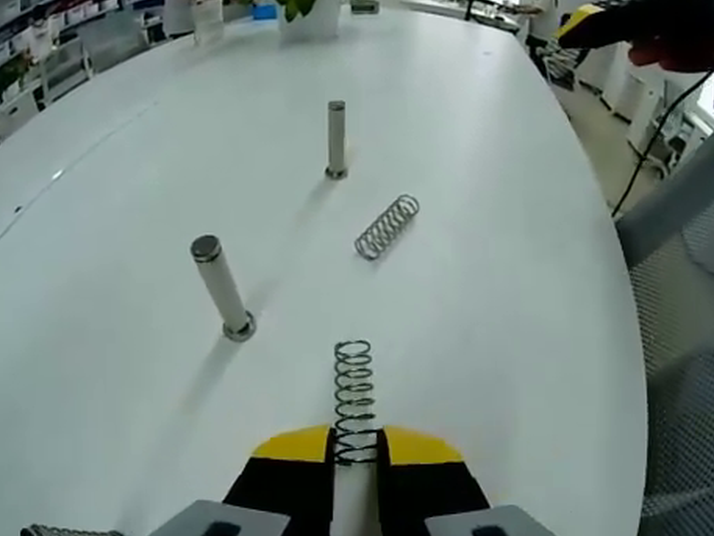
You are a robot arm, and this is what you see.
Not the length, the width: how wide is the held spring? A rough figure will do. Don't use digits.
seventeen millimetres
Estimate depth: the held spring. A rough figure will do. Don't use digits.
one hundred thirty-eight millimetres
